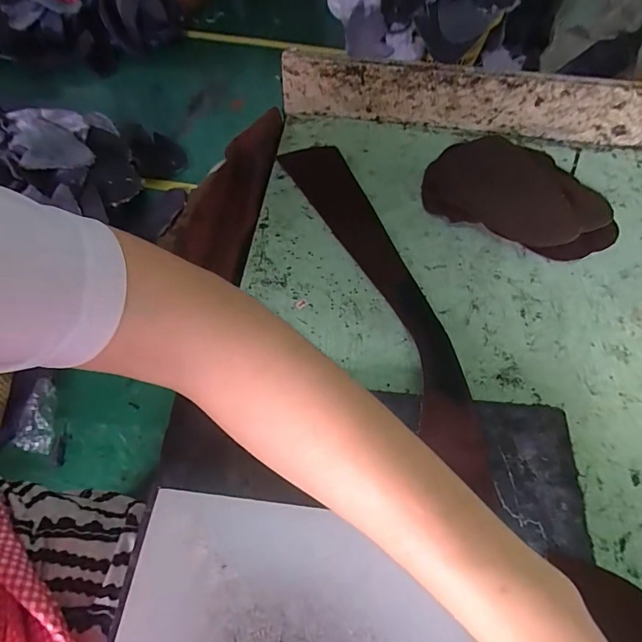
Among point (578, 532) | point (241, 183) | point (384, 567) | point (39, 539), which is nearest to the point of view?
point (384, 567)

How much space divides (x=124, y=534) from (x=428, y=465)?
30.0 cm

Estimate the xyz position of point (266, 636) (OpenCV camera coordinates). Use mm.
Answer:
(-29, 168, 230)

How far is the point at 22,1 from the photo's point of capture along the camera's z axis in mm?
1831

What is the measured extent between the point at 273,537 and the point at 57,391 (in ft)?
3.418

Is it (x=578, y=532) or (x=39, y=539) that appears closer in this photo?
(x=578, y=532)

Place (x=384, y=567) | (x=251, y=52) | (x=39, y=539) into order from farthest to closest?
(x=251, y=52)
(x=39, y=539)
(x=384, y=567)

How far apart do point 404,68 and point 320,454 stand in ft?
1.556

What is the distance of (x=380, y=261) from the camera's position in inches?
17.55

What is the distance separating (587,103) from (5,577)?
72.3 cm

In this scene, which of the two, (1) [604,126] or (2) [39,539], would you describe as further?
(1) [604,126]

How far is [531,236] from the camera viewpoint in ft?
1.456

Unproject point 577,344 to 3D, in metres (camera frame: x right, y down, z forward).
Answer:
(0.232, 0.021, 0.390)

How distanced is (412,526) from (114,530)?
320 mm

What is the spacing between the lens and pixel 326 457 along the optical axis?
0.187m

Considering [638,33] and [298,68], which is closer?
[298,68]

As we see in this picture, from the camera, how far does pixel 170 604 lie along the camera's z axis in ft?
0.774

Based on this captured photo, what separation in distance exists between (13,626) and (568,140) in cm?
73.5

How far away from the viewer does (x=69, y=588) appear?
1.133 ft

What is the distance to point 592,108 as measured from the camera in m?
0.505

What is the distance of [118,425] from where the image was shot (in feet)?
3.554

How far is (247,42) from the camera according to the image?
2095 mm

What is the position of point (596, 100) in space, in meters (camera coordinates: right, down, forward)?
(0.318, -0.254, 0.497)
